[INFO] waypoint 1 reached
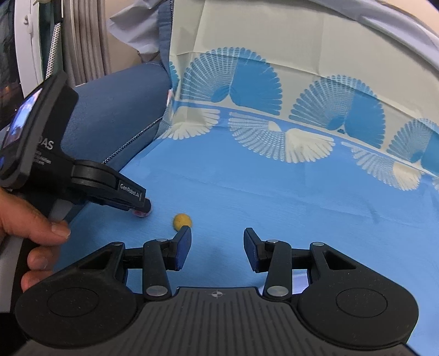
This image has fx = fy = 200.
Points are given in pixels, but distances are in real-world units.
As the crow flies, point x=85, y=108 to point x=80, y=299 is 13.5 inches.
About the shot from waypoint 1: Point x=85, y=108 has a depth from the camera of 11.0 inches.
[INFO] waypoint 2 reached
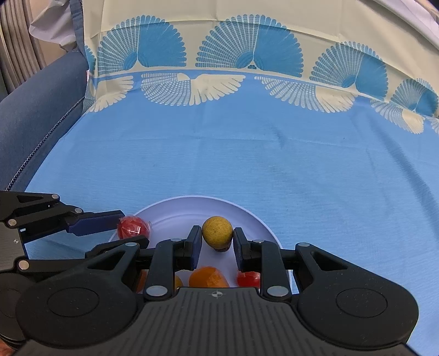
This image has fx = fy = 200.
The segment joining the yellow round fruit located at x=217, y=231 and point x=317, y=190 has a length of 7.6 inches.
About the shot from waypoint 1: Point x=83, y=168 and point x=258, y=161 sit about 12.9 inches from each other.
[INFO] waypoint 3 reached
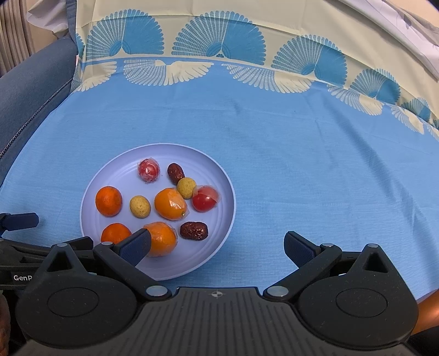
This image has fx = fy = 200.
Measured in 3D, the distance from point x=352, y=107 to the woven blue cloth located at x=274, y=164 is 15.2 inches.
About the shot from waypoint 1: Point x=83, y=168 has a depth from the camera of 5.1 inches.
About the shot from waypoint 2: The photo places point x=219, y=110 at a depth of 15.4 inches.
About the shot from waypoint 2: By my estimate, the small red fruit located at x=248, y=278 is 6.9 inches from the camera.
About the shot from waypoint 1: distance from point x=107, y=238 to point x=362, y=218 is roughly 16.0 inches
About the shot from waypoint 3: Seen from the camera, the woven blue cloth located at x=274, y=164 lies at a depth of 12.4 inches.
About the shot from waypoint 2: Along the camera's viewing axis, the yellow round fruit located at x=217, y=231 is 5.3 inches out.
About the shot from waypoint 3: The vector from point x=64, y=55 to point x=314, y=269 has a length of 28.3 inches.
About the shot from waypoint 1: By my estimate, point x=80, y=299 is 1.8 inches from the camera.
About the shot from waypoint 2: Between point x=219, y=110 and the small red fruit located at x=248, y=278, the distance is 12.6 inches.
